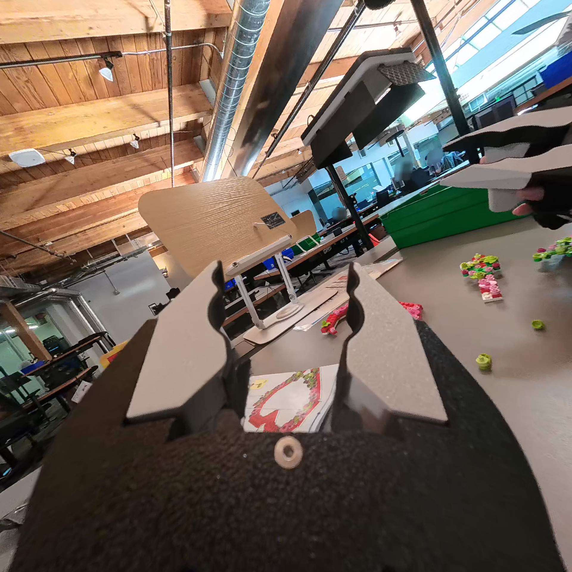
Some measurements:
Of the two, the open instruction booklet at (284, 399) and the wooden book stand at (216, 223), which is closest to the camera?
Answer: open instruction booklet
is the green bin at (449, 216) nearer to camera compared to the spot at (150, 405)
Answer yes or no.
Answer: No
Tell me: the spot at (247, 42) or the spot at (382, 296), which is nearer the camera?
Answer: spot at (382, 296)
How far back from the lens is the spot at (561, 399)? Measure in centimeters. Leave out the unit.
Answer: 14.4
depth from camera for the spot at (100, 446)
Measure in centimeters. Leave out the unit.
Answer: 5.4
